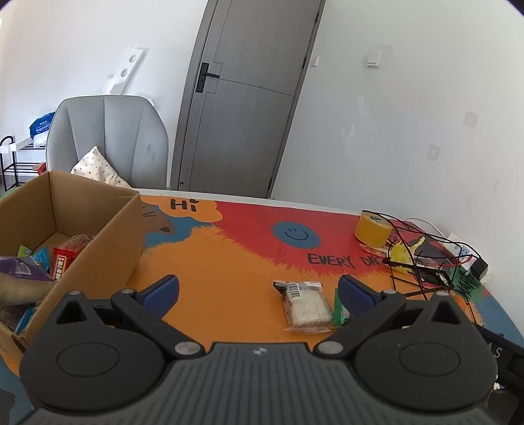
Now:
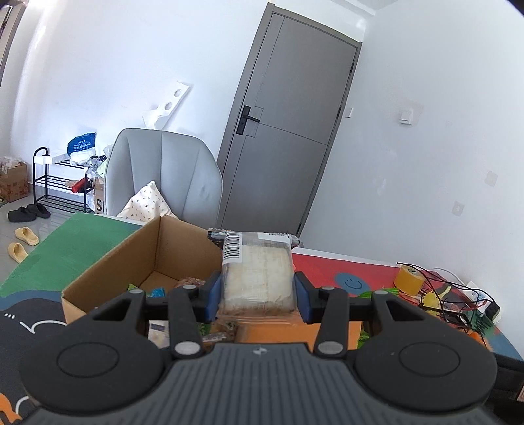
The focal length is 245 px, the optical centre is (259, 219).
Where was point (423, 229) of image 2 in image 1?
[396, 175]
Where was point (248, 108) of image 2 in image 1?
[206, 65]
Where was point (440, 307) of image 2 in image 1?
[412, 263]
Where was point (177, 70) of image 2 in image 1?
[131, 36]
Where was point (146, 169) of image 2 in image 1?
[88, 135]
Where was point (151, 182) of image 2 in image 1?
[94, 148]
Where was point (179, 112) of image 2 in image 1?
[135, 77]
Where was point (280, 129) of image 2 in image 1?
[242, 83]
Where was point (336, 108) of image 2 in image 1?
[302, 58]
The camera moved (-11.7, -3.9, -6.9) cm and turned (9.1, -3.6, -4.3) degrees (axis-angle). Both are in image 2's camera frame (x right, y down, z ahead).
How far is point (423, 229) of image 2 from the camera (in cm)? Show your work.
Same point in image 1: (396, 175)
Lens distortion: too large to triangulate
Depth ≈ 90.2 cm
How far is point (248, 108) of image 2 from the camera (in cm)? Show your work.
Same point in image 1: (206, 65)
Lens distortion: too large to triangulate
Depth ≈ 169.9 cm
